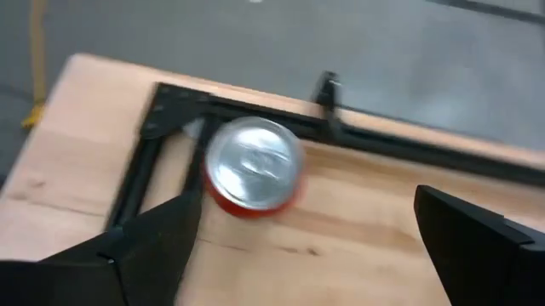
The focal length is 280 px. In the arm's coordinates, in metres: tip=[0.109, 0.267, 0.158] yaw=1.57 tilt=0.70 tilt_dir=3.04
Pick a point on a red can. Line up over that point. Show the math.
Red can: pixel (254, 166)
Going straight down, the gripper lands at: (271, 234)
Gap right in the image ≈ -0.018 m
Gap up in the image ≈ 0.032 m
Image right, in the arm's axes = (cos(yaw), sin(yaw)) = (cos(1.57), sin(1.57)) = (0.001, 1.000)
Image up, in the arm's axes = (-sin(yaw), cos(yaw)) = (-1.000, 0.001)
Move = gap right × image right + gap up × image up = -0.018 × (0.001, 1.000) + 0.032 × (-1.000, 0.001) = (-0.032, -0.018) m
New position = tip + move = (0.109, 0.267) + (-0.032, -0.018) = (0.077, 0.249) m
Distance to move = √((-0.032)² + (-0.018)²) = 0.037 m
Lined up before the move (within 0.02 m)? 0.037 ≥ 0.02, so no
